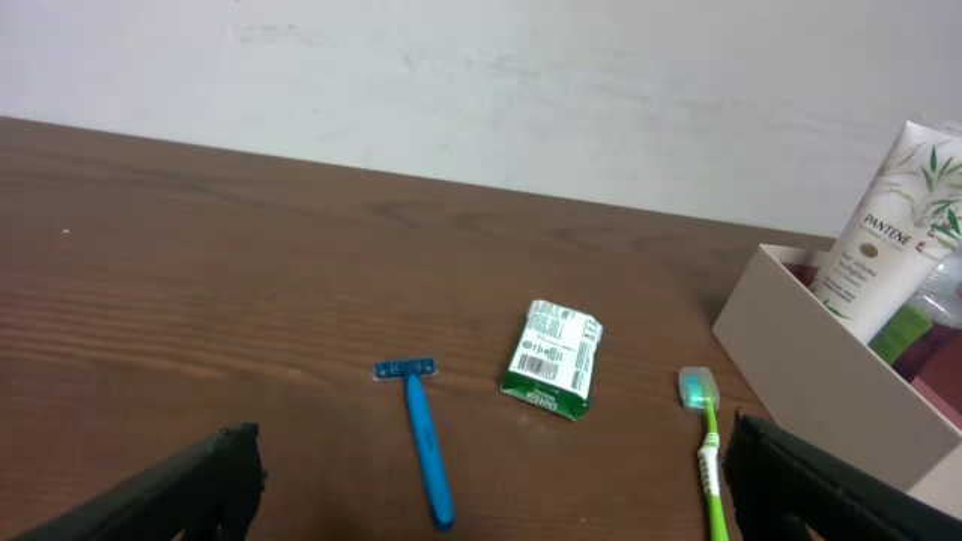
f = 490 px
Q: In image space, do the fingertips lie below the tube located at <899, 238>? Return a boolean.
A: true
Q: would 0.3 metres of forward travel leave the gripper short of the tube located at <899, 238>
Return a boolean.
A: false
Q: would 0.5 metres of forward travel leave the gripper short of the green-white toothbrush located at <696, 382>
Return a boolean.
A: false
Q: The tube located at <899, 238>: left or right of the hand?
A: right
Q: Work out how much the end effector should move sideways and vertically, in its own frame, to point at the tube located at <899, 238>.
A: right: 0.258 metres; down: 0.041 metres
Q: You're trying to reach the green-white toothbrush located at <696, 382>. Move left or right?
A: right
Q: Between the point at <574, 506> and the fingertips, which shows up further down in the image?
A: the point at <574, 506>
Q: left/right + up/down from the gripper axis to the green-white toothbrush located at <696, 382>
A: right: 0.156 metres; down: 0.159 metres
